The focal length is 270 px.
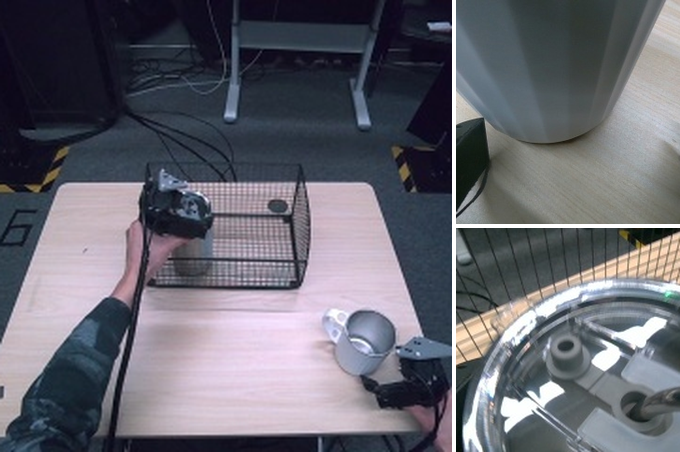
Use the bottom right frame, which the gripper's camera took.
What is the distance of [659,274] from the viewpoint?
14.81 inches

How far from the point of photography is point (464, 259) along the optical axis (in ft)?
5.069

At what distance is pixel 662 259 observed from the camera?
1.300ft

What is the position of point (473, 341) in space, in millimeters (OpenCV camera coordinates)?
(-110, 2, 334)

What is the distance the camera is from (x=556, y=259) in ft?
5.061

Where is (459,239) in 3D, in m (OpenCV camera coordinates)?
(-0.612, -0.569, 1.663)

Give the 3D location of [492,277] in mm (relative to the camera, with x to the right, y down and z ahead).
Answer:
(-384, -324, 1491)

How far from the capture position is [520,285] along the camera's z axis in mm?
1433

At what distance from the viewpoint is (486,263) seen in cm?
156.8

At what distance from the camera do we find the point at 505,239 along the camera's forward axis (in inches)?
66.91

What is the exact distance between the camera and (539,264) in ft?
5.010

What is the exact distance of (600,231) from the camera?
5.264 feet
